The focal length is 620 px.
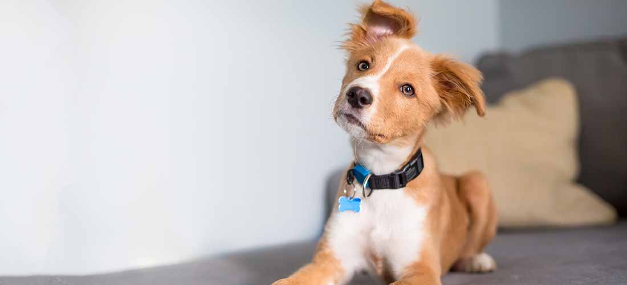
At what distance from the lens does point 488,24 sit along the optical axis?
461 cm

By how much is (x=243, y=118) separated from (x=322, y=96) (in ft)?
1.83

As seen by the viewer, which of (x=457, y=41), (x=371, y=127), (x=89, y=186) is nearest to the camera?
(x=371, y=127)

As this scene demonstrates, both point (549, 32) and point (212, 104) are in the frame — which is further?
point (549, 32)

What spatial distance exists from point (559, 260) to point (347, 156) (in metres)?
1.36

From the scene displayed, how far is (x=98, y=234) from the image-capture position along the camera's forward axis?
2326mm

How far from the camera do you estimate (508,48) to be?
4.67 m

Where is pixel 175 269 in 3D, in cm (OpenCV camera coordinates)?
(-52, 48, 233)

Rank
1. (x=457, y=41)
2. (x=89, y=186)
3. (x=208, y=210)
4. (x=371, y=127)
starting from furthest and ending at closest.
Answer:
1. (x=457, y=41)
2. (x=208, y=210)
3. (x=89, y=186)
4. (x=371, y=127)

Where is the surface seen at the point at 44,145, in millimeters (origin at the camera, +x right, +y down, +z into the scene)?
(-937, 9, 2162)

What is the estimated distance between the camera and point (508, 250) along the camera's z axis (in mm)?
2773

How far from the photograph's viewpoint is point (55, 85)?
7.13ft

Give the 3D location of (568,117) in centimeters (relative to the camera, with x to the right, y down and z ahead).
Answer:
(149, -15, 365)

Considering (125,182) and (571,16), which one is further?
(571,16)

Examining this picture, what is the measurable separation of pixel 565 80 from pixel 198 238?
7.96ft

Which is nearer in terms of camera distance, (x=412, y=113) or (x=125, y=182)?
(x=412, y=113)

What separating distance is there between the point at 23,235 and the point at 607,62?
10.7ft

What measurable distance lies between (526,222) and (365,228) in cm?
168

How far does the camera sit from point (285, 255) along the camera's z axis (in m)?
2.60

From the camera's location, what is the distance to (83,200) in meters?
2.27

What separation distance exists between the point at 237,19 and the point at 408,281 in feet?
4.76

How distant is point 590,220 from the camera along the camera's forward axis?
3.34 meters

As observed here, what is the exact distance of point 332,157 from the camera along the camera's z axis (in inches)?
131
